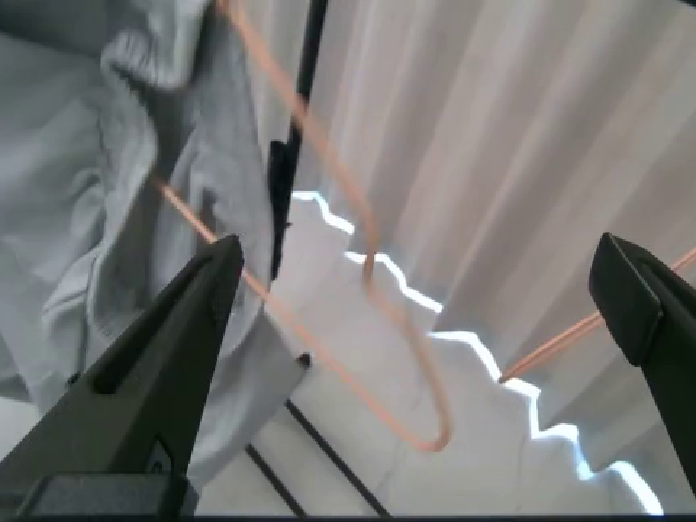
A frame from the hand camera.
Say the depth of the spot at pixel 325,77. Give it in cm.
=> The depth is 148.6cm.
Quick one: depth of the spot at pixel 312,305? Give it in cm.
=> Approximately 146.6cm.
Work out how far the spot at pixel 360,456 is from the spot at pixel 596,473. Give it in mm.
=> approx 665mm
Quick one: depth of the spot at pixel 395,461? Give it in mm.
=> Estimated at 1160mm.
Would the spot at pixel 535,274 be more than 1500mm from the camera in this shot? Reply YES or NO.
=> NO
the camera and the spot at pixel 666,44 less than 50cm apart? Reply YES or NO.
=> NO
